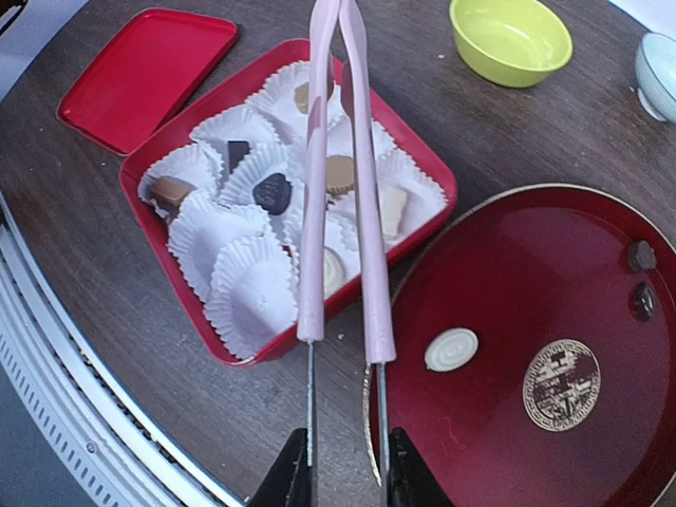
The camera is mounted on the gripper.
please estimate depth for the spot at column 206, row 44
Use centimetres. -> 33 cm from the camera.
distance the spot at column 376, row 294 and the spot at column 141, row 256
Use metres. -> It's about 0.27 m.
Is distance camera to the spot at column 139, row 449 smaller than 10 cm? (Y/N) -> N
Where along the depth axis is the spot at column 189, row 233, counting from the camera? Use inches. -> About 10 in from the camera.
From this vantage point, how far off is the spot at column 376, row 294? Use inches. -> It's about 3 in away.
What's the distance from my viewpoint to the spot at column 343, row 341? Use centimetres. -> I'd estimate 25 cm.
